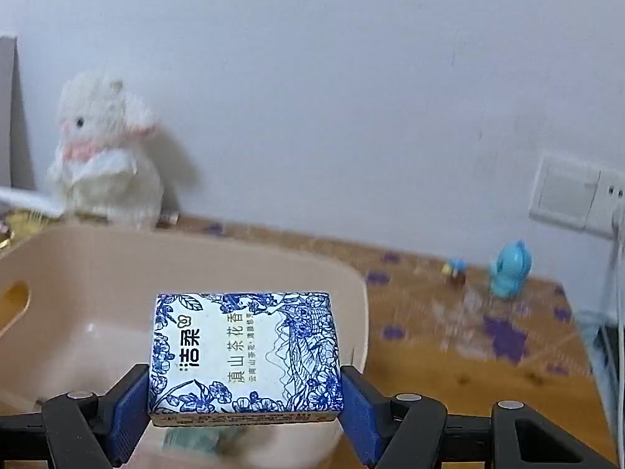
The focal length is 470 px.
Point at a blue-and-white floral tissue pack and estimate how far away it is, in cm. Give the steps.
Location: (233, 359)
Edge pixels: (151, 359), (338, 357)
Size in the image = sqrt((338 - 151)^2 + (359 - 357)^2) = 187 px
Real size ≈ 5.6 cm
Distance from the camera = focal length * real size / size in the image = 470 * 5.6 / 187 = 14.1 cm
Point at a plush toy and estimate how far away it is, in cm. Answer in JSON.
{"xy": [101, 170], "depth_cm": 55.3}
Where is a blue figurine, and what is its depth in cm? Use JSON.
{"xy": [513, 263], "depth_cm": 50.6}
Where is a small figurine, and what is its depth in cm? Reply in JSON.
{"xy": [454, 271], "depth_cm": 55.2}
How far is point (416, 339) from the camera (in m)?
0.470
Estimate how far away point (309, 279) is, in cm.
38.0
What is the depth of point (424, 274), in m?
0.579
